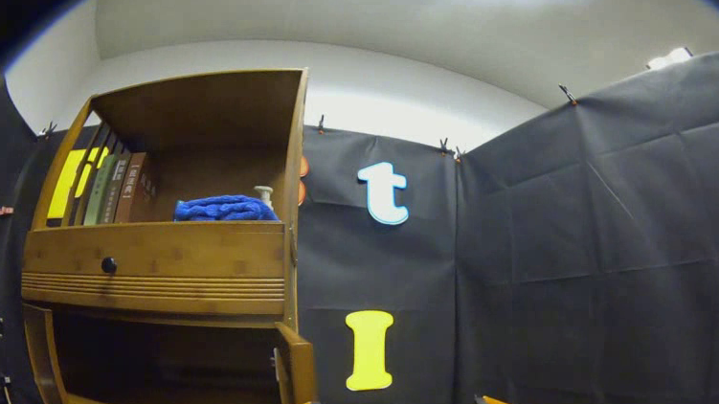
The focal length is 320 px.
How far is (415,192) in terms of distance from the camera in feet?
4.25

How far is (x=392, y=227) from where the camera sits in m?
1.18

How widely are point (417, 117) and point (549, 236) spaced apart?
3.431 feet

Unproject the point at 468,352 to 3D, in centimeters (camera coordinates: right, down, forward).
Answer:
(40.7, 62.9, 96.1)

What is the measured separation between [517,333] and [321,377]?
67.1 centimetres

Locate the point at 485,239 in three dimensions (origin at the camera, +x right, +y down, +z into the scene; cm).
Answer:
(48.4, 15.2, 109.8)

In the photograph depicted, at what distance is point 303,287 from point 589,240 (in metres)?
0.89

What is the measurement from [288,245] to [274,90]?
0.47 metres

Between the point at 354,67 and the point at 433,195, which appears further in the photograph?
the point at 354,67

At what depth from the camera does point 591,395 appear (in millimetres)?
462

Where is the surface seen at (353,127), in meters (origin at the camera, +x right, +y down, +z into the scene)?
(-0.032, -0.400, 1.415)

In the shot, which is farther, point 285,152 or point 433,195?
point 433,195

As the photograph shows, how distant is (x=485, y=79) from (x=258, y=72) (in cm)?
208.6

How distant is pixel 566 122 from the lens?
2.799ft

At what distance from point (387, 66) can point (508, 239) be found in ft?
4.76

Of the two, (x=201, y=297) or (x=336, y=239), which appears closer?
(x=201, y=297)

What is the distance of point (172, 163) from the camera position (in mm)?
863

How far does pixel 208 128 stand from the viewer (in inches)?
31.74

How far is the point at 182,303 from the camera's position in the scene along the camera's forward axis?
0.36 meters

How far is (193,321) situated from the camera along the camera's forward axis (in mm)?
375

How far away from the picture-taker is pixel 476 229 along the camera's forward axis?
1.17 meters

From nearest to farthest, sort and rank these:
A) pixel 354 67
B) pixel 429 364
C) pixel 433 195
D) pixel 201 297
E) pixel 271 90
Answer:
pixel 201 297 < pixel 271 90 < pixel 429 364 < pixel 433 195 < pixel 354 67

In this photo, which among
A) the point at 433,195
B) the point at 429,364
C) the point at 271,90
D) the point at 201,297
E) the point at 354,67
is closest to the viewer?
the point at 201,297
